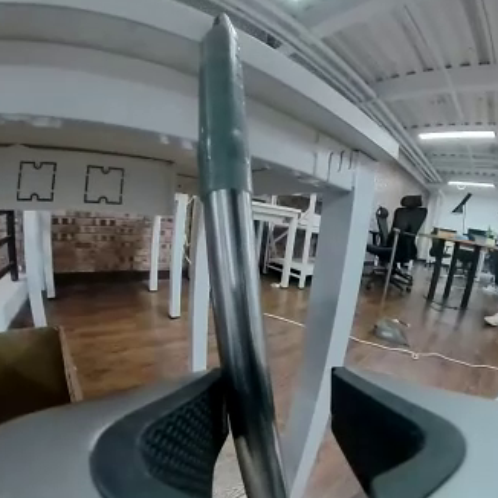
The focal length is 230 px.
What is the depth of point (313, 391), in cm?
32.3
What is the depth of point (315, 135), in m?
0.215
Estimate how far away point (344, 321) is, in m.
0.311
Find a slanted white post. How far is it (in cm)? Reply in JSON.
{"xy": [327, 321], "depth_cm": 30.5}
